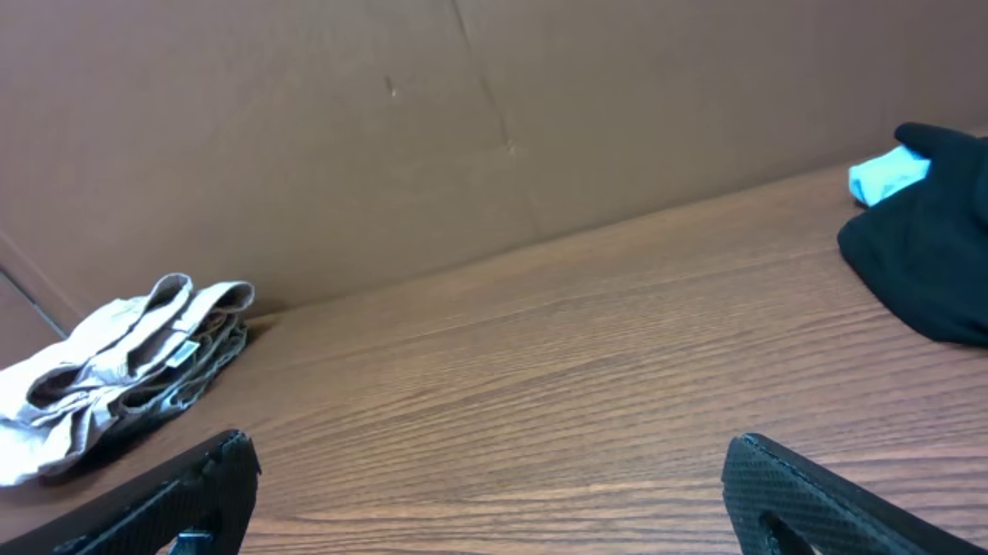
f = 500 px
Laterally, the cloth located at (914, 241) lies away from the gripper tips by 30 centimeters right.
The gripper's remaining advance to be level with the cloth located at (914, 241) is 26 centimeters.
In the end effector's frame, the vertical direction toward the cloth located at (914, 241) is down.
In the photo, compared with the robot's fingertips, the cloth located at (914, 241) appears higher.
